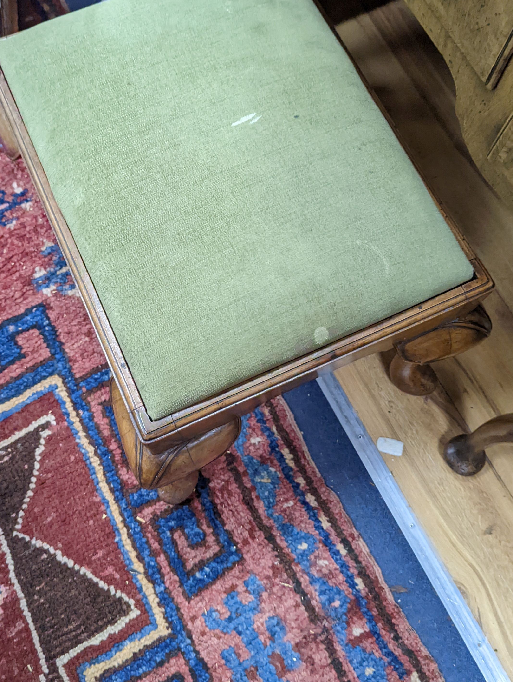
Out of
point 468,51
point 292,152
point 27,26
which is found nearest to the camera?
point 468,51

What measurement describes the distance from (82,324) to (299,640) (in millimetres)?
534

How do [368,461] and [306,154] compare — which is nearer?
[306,154]

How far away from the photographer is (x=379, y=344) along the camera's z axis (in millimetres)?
654

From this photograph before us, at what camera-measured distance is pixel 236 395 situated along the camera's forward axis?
1.98 feet

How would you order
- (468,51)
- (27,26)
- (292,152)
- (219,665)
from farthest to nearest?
(27,26) → (219,665) → (292,152) → (468,51)

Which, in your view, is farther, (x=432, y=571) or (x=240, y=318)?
(x=432, y=571)

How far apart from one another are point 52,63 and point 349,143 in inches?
12.2

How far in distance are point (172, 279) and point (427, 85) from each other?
75cm

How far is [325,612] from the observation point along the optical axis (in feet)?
3.05

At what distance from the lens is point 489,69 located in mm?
530

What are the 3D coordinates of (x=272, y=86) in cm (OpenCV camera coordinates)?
(2, -25, 66)

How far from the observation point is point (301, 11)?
701mm

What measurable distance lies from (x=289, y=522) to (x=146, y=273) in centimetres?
50

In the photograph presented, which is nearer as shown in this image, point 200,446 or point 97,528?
point 200,446

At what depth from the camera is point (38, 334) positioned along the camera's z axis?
102 centimetres

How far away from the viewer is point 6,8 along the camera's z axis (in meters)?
1.10

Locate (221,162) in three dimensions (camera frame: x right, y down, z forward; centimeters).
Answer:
(-3, -17, 63)

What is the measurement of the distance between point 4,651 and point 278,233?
662 mm

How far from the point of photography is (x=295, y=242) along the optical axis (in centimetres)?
61

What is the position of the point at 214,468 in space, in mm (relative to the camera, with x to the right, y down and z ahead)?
(-60, 180, 985)

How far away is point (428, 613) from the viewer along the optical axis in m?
0.94

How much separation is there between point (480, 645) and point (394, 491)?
216 millimetres
